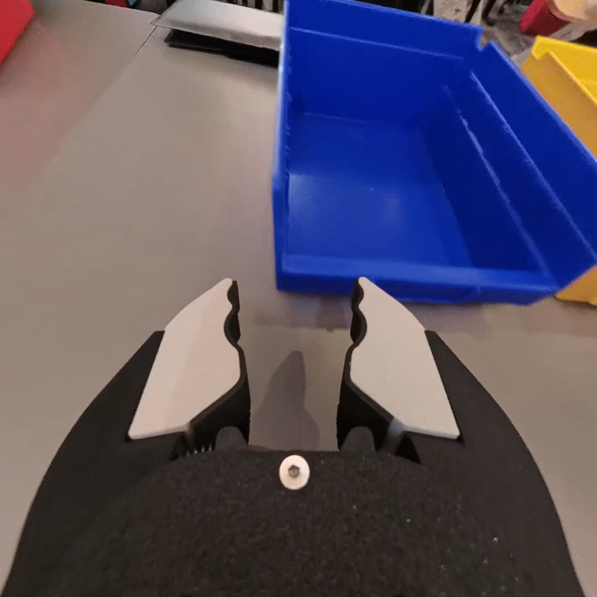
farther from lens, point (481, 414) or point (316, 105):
point (316, 105)
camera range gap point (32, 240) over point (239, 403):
12.9 cm
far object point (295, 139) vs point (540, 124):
point (295, 139)
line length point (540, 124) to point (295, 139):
22.6 cm
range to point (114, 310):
18.3 cm
